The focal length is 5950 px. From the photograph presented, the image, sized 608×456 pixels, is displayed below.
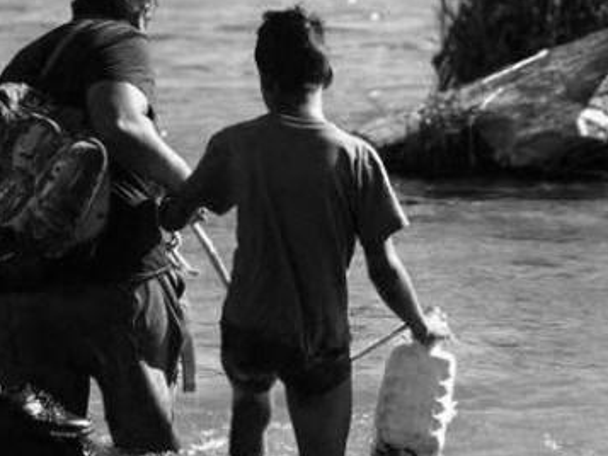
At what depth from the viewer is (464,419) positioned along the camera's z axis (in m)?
17.0

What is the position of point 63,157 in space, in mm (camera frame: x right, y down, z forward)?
(-553, -163, 13701)

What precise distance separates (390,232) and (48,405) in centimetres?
99

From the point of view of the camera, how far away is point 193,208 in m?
13.8

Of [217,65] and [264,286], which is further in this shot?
[217,65]

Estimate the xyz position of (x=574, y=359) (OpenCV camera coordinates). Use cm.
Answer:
(84, 41, 1844)

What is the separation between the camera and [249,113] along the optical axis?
90.3 ft

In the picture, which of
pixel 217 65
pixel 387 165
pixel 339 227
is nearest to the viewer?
pixel 339 227

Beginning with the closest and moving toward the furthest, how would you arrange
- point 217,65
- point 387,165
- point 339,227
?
1. point 339,227
2. point 387,165
3. point 217,65

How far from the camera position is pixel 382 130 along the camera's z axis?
2518 centimetres

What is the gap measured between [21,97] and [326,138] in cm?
77

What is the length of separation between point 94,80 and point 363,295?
256 inches

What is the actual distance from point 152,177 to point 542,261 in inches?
309

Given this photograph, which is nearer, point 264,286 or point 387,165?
point 264,286

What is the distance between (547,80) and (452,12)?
2337 mm

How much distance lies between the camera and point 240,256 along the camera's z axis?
14.0 meters

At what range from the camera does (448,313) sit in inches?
779

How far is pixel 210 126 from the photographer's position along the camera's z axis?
2693 cm

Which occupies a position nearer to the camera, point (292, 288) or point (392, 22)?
point (292, 288)

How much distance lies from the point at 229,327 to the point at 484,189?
409 inches

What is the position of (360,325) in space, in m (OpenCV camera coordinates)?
(0.18, 0.32, 19.39)

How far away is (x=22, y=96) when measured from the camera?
46.1 ft

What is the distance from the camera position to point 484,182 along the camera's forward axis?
81.0ft
